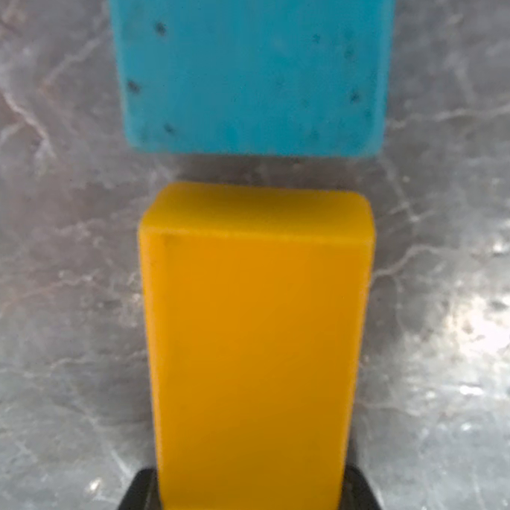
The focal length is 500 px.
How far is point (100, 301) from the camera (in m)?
0.09
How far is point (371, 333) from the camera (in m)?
0.08
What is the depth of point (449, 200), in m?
0.07
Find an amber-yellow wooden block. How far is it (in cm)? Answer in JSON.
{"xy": [257, 262], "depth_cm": 6.3}
